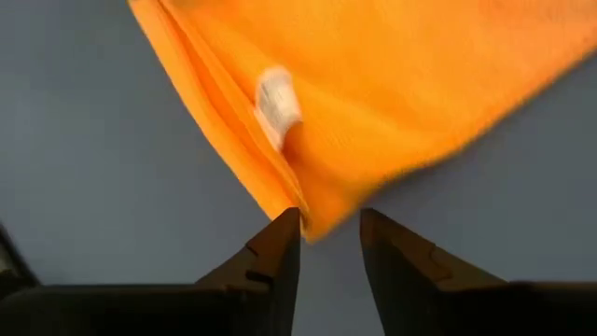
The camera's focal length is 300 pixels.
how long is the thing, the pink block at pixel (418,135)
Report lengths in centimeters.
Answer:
I can't find the pink block in this picture.
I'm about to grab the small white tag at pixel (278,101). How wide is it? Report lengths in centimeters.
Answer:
That'd be about 2.0 cm.
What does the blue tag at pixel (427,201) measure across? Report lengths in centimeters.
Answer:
No blue tag in view, so I can't say.
